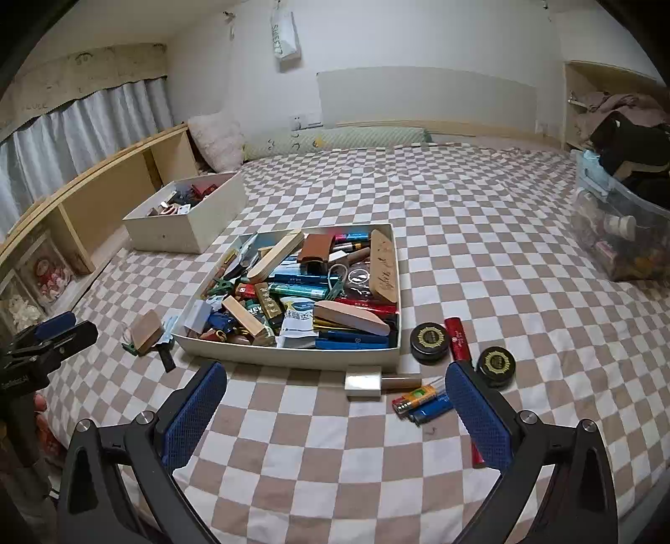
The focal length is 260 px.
the heaped shallow box @ x=293, y=356 / the point at x=407, y=441 distance (meters) ... 0.15
additional distance the point at x=472, y=302 beyond the heaped shallow box @ x=293, y=356 (meters) ... 0.06
viewer distance to the point at x=407, y=441 (meters) ... 0.22
the point at x=295, y=147 → the point at x=279, y=435 length (meters) ... 1.18
the point at x=191, y=325 distance to camera (meters) ... 0.32
real distance the point at x=191, y=325 to the point at x=128, y=298 (meters) ... 0.29
lens-to-point at x=333, y=137 distance (meters) ... 1.06
